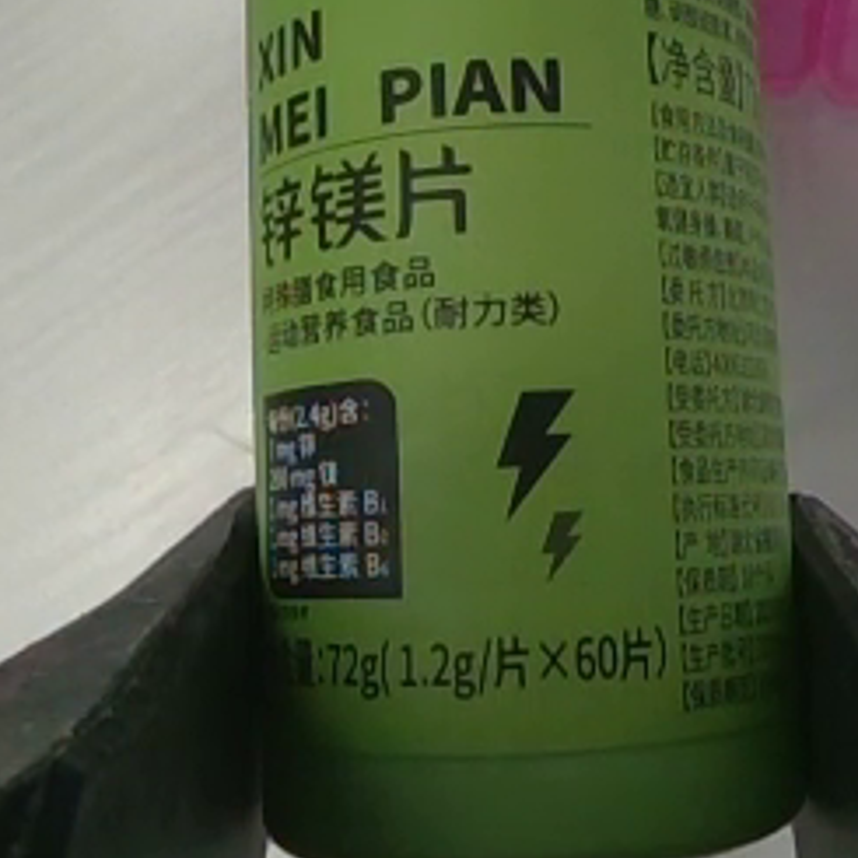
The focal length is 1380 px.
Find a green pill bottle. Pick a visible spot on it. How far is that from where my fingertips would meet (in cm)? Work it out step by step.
Where the fingertips would meet: pixel (543, 527), depth ≈ 14.9 cm
Green pill bottle: pixel (513, 239), depth ≈ 10.9 cm
Forward = object depth - fingertip depth = 10.9 - 14.9 = -4.0 cm
Right of the fingertips ≈ -0.1 cm
Down from the fingertips ≈ -2.8 cm
Distance = √(forward² + right² + down²) = √((-4.0)² + (-0.1)² + (-2.8)²) = 4.9 cm
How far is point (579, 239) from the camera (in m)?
0.110
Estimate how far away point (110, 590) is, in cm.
19.8
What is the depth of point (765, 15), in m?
0.167
